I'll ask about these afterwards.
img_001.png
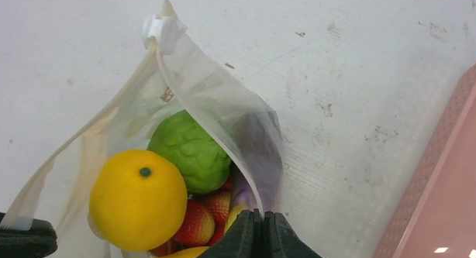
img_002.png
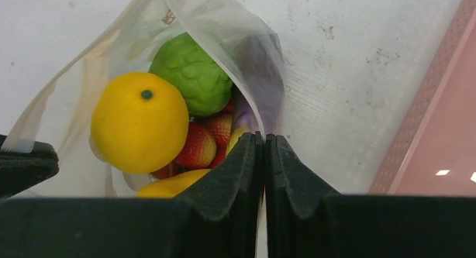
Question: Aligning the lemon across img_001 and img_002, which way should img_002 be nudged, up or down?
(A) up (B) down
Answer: (B) down

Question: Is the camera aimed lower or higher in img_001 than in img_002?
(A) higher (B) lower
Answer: (A) higher

